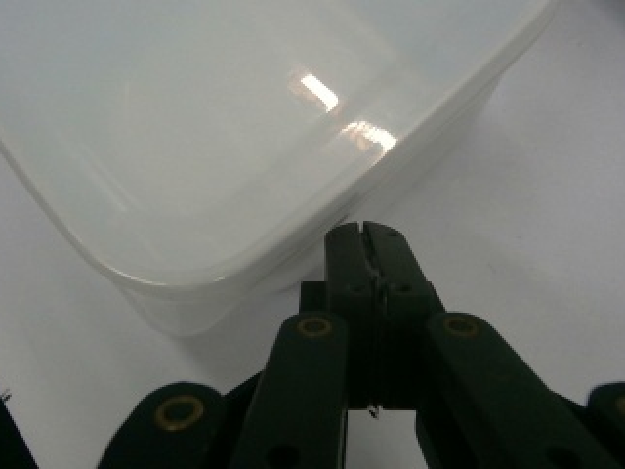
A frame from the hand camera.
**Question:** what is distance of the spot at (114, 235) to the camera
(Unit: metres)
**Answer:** 0.154 m.

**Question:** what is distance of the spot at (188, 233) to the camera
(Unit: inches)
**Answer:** 6.0 in.

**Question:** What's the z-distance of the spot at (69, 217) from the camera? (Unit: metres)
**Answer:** 0.158 m.

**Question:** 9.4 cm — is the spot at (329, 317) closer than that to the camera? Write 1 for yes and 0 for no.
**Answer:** 1

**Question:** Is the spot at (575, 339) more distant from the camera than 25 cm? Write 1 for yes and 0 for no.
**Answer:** 0

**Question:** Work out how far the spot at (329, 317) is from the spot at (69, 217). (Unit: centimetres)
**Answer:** 12.5 cm.

